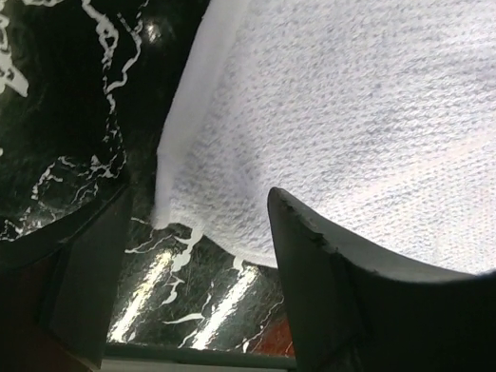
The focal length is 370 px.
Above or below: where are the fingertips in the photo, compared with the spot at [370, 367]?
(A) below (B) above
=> (B)
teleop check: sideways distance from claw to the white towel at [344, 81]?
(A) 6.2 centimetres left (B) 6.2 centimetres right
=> (B)
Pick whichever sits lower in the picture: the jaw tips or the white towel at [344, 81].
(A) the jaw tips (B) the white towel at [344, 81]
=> (A)
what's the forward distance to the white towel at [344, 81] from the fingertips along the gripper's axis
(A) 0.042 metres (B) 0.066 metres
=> (A)
